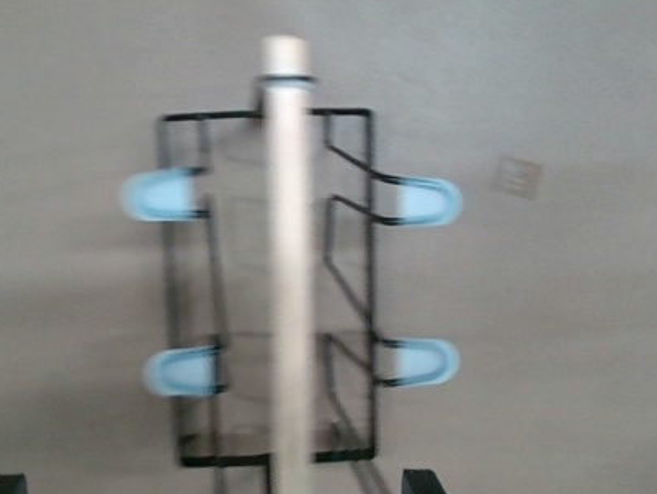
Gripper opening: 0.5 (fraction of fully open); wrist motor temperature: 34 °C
Operator: Is the point at 489,162 less than 7.2 in out from the lens? (yes/no)
Robot: No.
Operator: Which is nearer to the camera, would you say: the point at 618,313 or the rod at pixel 286,337?
Robot: rod at pixel 286,337
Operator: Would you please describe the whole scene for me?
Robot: A black wire frame with four light blue-tipped arms, two on each side, is seen against a plain greyish surface, with a pale rod along its middle. A faint squarish mark is on the surface to the right, and small dark parts, probably the gripper's, show at the bottom edge. The image is somewhat blurry.
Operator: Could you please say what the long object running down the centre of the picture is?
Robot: It is a pale, straight rod that looks like wood.
Operator: In the actual world, the point at 489,162 is how far from the point at 211,419, in inches?
Robot: 9.6
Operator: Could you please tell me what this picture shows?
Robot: The picture shows a black wire rack with light blue tips on its arms and a pale rod running down its middle, against a plain greyish surface.
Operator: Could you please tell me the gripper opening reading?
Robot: The gripper opening reading is 0.5, as a fraction of fully open.
Operator: what depth is the point at 211,419 at
(in inches)
Robot: 16.2
